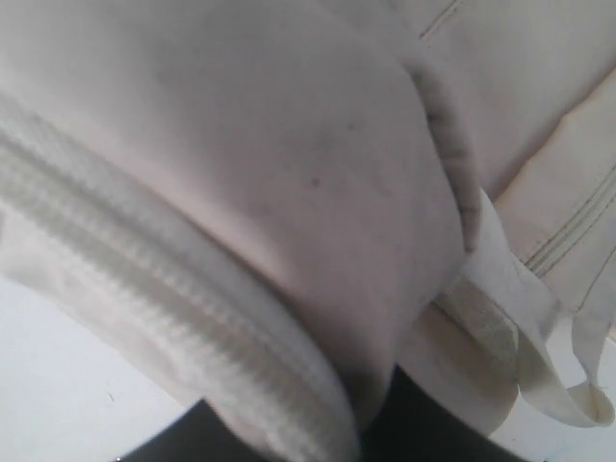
From the tips of the fingers, how far is it to the zipper teeth at (556,247)?
1. 130mm
2. 232mm
1.
